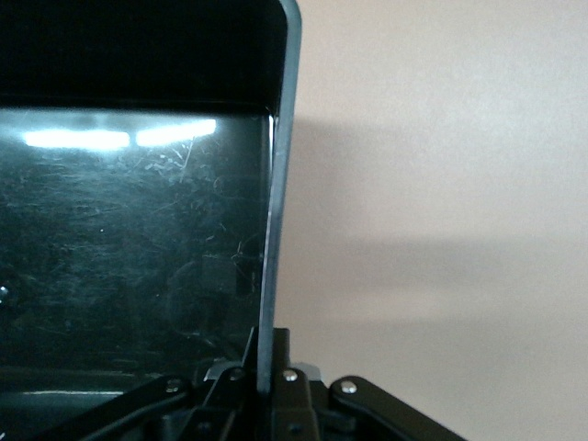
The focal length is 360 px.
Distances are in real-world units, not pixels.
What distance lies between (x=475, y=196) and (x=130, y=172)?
20.6cm

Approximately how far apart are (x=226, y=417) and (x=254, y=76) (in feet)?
0.449

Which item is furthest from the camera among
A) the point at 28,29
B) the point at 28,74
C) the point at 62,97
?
the point at 62,97

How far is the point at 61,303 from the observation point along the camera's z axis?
210 millimetres

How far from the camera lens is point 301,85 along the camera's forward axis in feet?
0.667

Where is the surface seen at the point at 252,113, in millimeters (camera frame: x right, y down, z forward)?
(-25, -61, 199)

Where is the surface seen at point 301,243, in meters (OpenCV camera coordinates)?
(0.003, 0.013, 0.211)

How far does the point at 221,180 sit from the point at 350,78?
0.095 m

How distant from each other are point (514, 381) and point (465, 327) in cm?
5.2

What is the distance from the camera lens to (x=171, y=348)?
0.215 meters

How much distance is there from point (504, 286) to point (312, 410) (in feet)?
0.595

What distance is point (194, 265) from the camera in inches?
8.28

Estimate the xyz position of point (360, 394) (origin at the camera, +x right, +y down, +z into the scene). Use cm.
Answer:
(1.9, 5.2, 10.6)

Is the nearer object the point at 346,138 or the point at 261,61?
the point at 261,61

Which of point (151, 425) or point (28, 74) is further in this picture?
point (28, 74)

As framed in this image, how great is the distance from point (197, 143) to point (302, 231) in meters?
0.078

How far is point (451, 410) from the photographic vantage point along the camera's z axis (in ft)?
0.750

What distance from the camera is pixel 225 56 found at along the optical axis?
145mm

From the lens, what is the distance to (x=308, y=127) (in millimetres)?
205

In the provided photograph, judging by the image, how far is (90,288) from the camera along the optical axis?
209 mm

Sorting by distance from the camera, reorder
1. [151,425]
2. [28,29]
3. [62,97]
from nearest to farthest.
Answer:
1. [151,425]
2. [28,29]
3. [62,97]

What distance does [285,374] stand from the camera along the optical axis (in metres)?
0.118

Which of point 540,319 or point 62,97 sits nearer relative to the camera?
point 62,97
